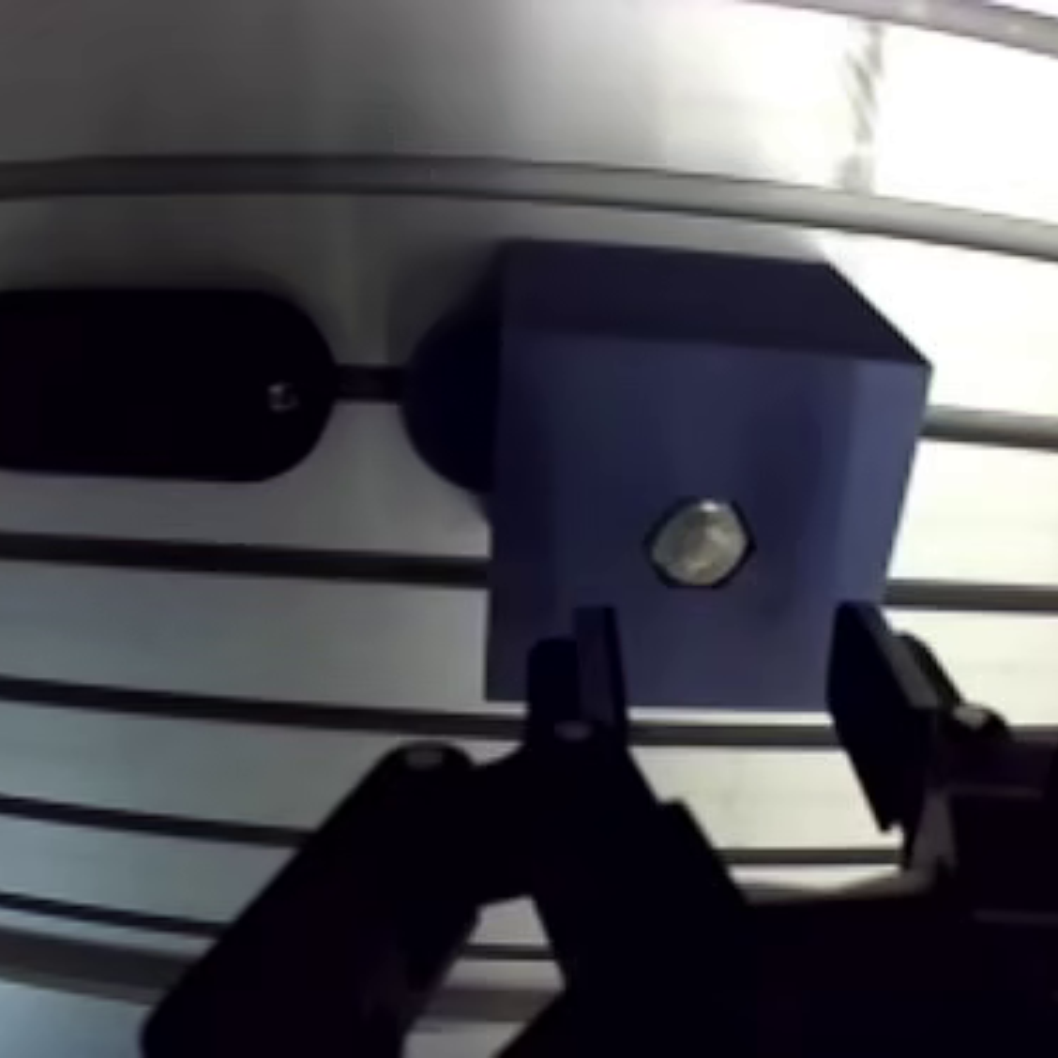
nearer of the bolt at (699,538) and the black holder at (136,384) ... bolt
the bolt at (699,538) grasp width (centimeters) ... 1.8
the blue block at (620,364) depth value (centimeters) ... 17.6
